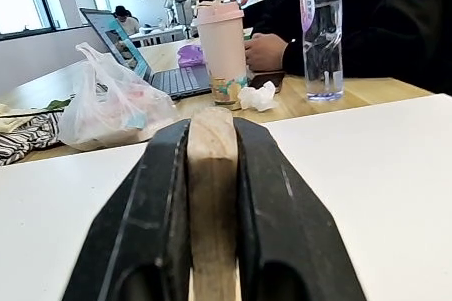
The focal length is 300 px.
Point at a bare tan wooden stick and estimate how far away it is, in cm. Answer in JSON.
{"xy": [213, 149], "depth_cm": 7.5}
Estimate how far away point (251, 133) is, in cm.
8.1
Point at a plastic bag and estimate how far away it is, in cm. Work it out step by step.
Position in the image: (115, 109)
Edges: (76, 95), (178, 118)
Size in the image = √((178 − 76)² + (118 − 95)²) = 105 px
Actual size ≈ 17.1 cm
Distance = focal length × actual size / size in the image = 300 × 17.1 / 105 = 48.9 cm
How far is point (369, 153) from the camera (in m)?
0.305
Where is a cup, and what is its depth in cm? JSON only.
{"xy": [217, 22], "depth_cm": 51.5}
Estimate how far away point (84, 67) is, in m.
0.522
